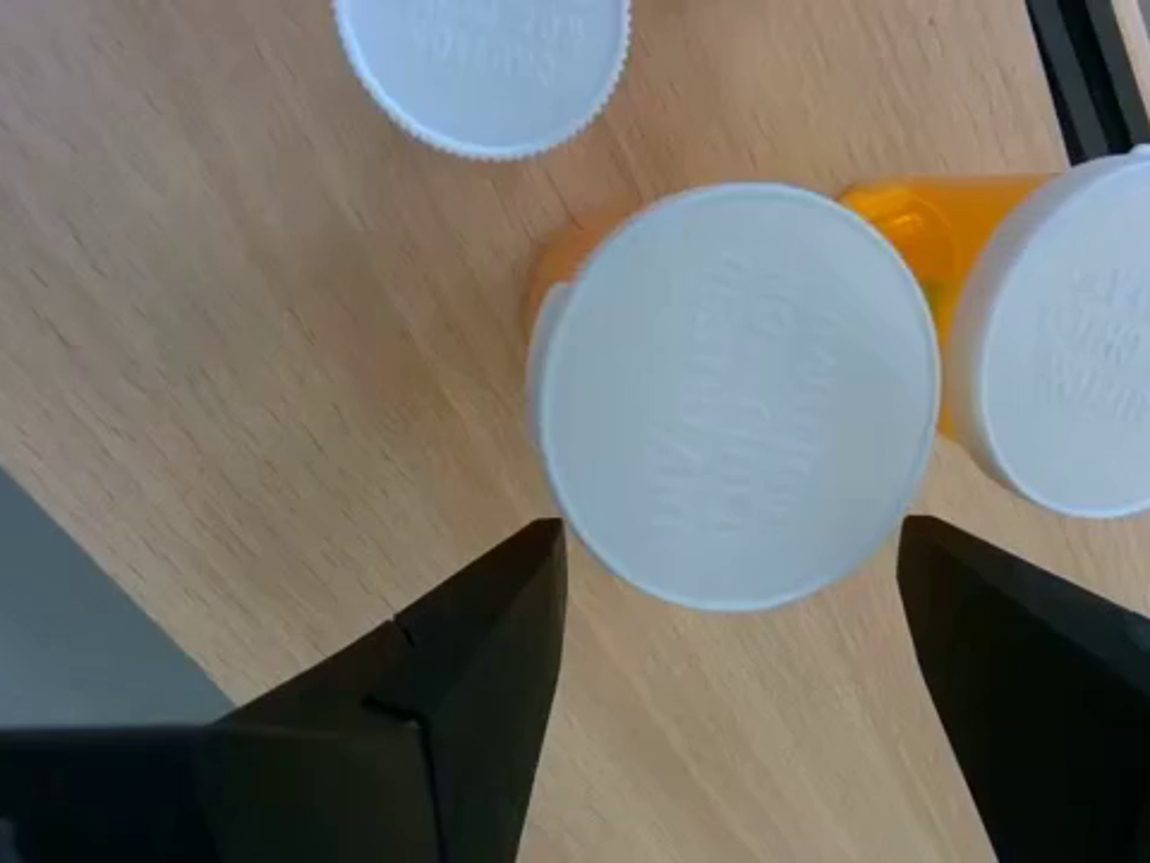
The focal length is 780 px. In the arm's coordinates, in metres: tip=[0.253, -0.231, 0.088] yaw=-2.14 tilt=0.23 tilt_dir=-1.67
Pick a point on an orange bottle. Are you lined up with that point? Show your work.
Orange bottle: at (743, 396)
Spot straight below the gripper: (680, 461)
Offset right in the image ≈ -0.008 m (as if seen from straight overhead; perspective puts the point's pixel right of the landing spot)
Offset up in the image ≈ 0.028 m
Image right, in the arm's axes = (cos(yaw), sin(yaw)) = (cos(-2.14), sin(-2.14)) = (-0.539, -0.842)
Image up, in the arm's axes = (-sin(yaw), cos(yaw)) = (0.842, -0.539)
Move = offset right × image right + offset up × image up = -0.008 × (-0.539, -0.842) + 0.028 × (0.842, -0.539) = (0.028, -0.008) m
Goal = tip + move = (0.253, -0.231) + (0.028, -0.008) = (0.281, -0.239) m
Length of the move = √(0.028² + (-0.008)²) = 0.029 m
Lined up (within 0.02 m)? 0.029 ≥ 0.02, so no
